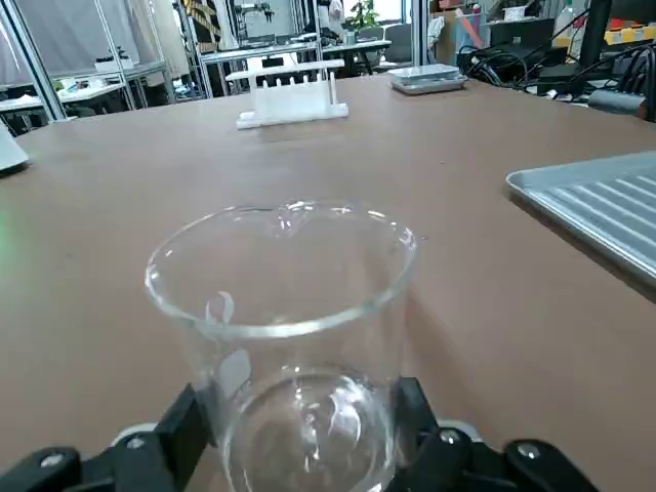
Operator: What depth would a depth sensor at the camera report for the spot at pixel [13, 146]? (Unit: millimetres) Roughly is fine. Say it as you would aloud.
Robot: six hundred sixty-eight millimetres
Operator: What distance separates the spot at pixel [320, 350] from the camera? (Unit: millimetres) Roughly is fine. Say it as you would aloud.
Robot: one hundred forty-eight millimetres
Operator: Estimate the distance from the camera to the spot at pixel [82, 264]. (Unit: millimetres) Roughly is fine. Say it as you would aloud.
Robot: three hundred forty-three millimetres
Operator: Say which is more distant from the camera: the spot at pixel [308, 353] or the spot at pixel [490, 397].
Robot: the spot at pixel [490, 397]
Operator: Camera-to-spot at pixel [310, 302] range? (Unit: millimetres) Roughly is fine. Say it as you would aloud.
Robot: two hundred six millimetres
